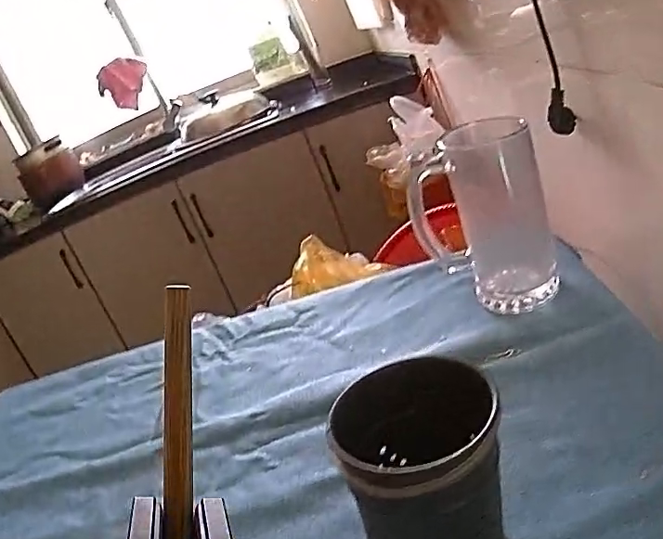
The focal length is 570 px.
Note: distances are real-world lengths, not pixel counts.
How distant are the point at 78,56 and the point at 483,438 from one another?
2126 millimetres

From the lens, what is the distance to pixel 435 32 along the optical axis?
3.331 feet

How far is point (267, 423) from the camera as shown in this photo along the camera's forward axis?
17.10 inches

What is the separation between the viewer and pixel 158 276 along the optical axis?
61.85 inches

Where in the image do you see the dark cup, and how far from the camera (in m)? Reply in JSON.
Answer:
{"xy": [424, 475], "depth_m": 0.219}

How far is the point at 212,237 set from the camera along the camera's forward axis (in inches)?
60.73

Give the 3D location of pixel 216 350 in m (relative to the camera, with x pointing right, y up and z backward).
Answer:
(-0.117, -0.083, -0.572)

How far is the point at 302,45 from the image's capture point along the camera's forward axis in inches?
72.96

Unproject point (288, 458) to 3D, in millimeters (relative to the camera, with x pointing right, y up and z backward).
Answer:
(-28, -134, -392)

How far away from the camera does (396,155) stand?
129.1 centimetres

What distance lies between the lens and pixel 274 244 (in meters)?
1.564

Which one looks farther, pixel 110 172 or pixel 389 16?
pixel 110 172

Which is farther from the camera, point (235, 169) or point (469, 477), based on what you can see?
point (235, 169)

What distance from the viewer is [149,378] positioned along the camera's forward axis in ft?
1.834

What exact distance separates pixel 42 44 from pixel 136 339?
3.997ft

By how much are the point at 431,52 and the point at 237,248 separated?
0.747 meters

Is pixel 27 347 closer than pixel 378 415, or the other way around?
pixel 378 415

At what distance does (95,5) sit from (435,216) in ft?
5.197

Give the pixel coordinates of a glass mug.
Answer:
(493, 216)
